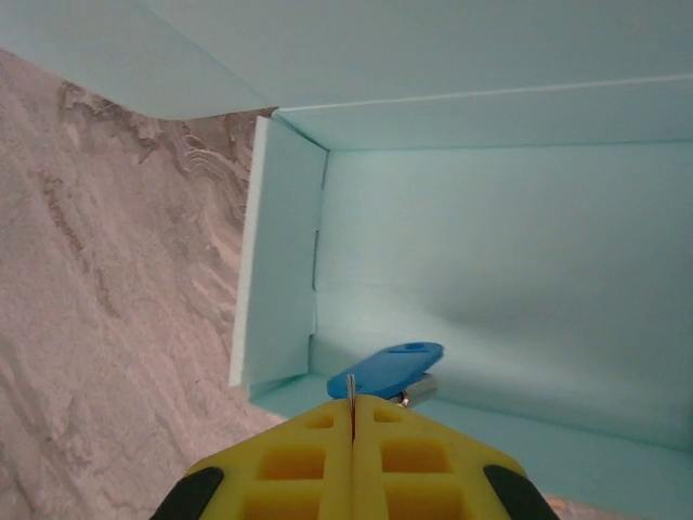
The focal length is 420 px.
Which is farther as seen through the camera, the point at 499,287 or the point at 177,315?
the point at 177,315

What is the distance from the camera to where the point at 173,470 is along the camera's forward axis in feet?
0.70

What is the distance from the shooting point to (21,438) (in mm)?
267

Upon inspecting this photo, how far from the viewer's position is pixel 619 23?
8.9 cm

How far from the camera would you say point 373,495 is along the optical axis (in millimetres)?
57

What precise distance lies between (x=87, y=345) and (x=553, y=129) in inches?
10.42

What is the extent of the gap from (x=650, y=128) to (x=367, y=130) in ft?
0.30

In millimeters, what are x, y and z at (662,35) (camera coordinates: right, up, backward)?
(68, 49, -91)

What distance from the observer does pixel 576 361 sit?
0.475 feet

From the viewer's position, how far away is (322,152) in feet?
0.60

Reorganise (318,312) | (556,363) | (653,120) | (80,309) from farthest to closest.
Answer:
(80,309) > (318,312) > (556,363) > (653,120)

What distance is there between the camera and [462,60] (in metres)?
0.11

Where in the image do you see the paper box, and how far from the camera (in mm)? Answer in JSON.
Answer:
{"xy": [486, 249], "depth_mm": 159}

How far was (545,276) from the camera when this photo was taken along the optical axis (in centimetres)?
15.1

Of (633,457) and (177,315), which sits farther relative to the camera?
(177,315)

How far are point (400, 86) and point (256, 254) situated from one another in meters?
0.07

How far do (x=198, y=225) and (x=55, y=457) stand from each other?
0.17 meters

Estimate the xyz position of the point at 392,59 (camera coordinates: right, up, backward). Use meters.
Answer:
(0.012, 0.053, -0.112)
